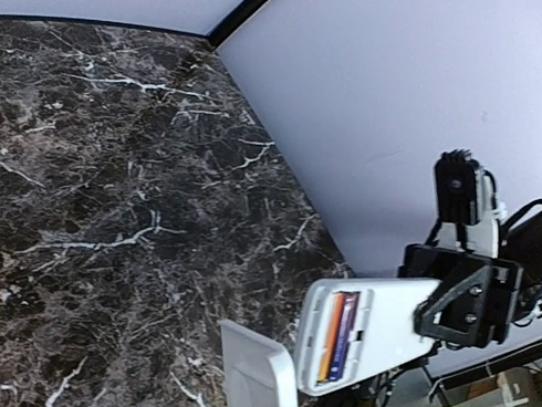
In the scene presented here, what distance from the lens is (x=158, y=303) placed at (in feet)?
1.339

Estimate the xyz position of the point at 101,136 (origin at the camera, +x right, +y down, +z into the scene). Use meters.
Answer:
(-0.221, -0.089, 0.458)

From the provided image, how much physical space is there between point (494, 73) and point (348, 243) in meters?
0.487

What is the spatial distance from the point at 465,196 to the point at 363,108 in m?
0.553

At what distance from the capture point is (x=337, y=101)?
31.06 inches

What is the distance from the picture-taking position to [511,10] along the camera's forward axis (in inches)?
22.32

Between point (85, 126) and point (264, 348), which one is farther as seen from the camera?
point (85, 126)

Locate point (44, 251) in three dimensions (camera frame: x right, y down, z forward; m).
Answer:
(-0.227, 0.045, 0.333)

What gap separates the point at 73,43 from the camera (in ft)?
1.616

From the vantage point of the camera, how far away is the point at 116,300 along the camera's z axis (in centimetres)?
37.0

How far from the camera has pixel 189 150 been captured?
0.581m

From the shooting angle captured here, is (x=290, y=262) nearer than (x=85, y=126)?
No

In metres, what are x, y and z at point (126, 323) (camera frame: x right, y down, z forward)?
(-0.152, 0.124, 0.365)

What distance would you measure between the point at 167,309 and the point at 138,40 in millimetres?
478

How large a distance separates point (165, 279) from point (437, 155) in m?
0.569

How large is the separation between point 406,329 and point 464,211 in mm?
105

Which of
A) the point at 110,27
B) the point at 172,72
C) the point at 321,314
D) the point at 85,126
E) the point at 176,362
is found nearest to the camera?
the point at 321,314

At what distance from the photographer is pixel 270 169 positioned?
735 millimetres

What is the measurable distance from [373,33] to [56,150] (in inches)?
24.84

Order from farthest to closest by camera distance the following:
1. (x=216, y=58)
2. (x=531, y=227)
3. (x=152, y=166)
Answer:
(x=216, y=58), (x=152, y=166), (x=531, y=227)

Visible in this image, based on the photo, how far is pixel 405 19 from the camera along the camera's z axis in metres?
0.677

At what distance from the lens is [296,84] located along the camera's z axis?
825mm
